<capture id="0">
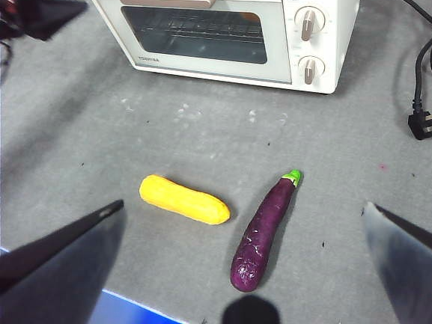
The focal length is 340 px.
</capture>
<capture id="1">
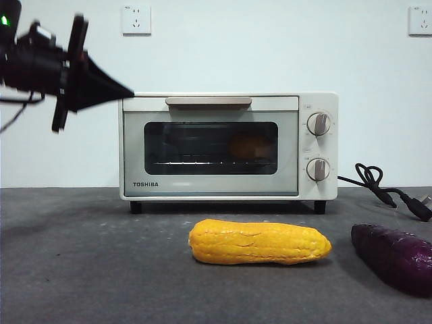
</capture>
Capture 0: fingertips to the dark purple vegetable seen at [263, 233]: 26.4 cm
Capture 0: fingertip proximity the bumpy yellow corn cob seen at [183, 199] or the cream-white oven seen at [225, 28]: The bumpy yellow corn cob
